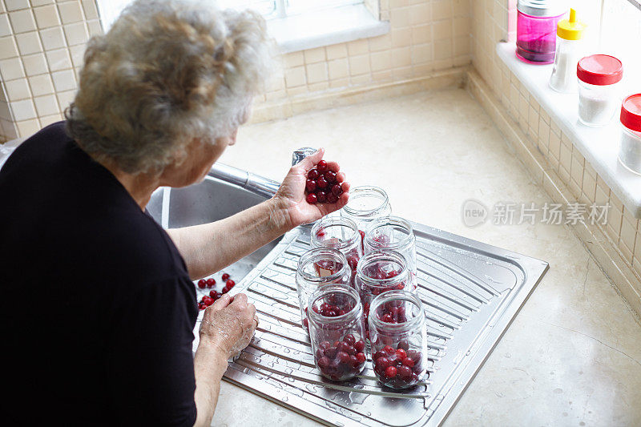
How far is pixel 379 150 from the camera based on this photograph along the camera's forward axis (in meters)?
2.12

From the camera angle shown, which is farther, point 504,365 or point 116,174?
point 504,365

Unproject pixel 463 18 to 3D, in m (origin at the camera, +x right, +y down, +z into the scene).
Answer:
(0.47, -0.64, 2.30)

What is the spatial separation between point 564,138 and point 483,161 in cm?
29

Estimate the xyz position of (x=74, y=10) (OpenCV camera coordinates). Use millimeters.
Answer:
(-716, -589, 2049)

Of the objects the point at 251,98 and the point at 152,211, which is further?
the point at 152,211

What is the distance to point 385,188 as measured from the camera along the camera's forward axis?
1.94 m

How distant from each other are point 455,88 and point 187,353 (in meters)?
1.62

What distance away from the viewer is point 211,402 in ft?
3.98

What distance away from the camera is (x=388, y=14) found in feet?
7.38

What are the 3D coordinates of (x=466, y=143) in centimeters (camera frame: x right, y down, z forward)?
(43, -21, 209)

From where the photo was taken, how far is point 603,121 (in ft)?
5.13

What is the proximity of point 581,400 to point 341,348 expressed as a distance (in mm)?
435

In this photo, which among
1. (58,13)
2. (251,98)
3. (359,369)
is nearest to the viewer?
(251,98)

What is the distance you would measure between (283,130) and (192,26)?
4.35ft

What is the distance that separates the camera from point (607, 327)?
1407 millimetres

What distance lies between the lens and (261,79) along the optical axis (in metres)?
1.03

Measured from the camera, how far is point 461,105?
2291 millimetres

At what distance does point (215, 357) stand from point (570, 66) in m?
1.08

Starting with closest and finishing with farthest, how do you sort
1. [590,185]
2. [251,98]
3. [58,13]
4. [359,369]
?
[251,98] < [359,369] < [590,185] < [58,13]

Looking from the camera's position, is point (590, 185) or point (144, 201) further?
point (590, 185)

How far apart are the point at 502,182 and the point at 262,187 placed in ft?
2.12

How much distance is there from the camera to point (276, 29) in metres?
2.31
